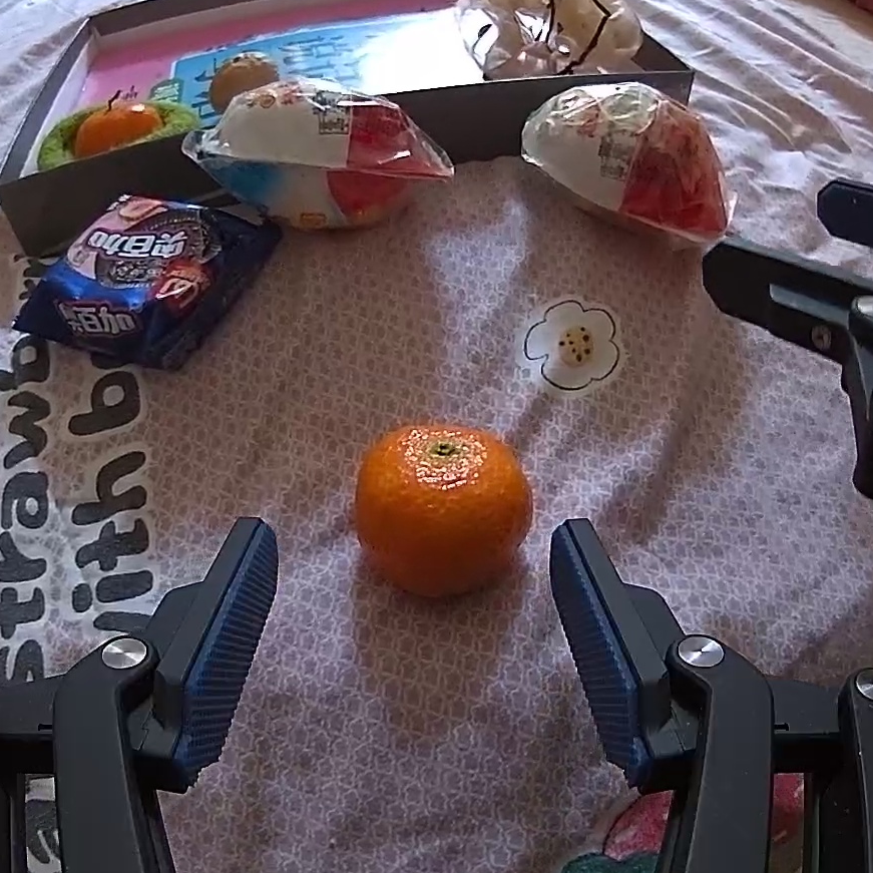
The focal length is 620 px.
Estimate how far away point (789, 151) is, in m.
0.26
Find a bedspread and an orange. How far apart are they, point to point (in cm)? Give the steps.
Bedspread: at (513, 721), depth ≈ 11.7 cm
Orange: at (442, 509), depth ≈ 12.5 cm
Offset in the image plane ≈ 4.9 cm
Depth offset = 12.5 - 11.7 = 0.8 cm
Total distance = √(offset in the image plane² + depth offset²) = √(4.9² + 0.8²) = 5.0 cm
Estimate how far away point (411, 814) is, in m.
0.11
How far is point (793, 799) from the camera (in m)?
0.10
